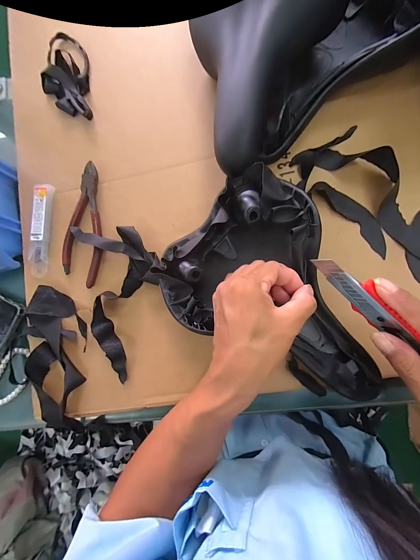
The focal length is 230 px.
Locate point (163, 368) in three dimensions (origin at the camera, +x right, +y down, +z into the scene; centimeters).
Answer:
(-5.7, 10.8, 28.6)

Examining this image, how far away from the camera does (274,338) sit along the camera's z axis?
0.565 ft

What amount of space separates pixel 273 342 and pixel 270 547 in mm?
122

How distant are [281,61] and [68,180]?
0.978 feet

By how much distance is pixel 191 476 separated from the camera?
0.188m

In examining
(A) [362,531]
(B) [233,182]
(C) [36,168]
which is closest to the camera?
(A) [362,531]

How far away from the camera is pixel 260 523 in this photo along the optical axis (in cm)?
16.1

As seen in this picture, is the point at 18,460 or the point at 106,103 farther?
the point at 18,460

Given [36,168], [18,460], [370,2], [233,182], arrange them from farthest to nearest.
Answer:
[18,460], [36,168], [370,2], [233,182]

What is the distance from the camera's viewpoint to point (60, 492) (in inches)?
37.01

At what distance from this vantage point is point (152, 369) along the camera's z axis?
28.9cm

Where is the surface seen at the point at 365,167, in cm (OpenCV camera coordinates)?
(18.5, -13.4, 27.8)

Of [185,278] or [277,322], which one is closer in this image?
[277,322]

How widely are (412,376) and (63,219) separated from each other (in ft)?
1.345

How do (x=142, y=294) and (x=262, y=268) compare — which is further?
(x=142, y=294)

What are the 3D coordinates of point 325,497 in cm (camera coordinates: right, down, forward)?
(8.6, 16.4, 17.6)

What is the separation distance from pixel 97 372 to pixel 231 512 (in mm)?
204

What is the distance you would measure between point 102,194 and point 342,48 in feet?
1.101

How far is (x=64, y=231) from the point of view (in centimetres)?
31.7

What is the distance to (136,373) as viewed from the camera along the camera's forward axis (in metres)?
0.289

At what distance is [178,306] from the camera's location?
24.6cm

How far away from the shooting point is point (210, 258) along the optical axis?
0.252m

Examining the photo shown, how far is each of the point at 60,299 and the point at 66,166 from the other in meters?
0.189
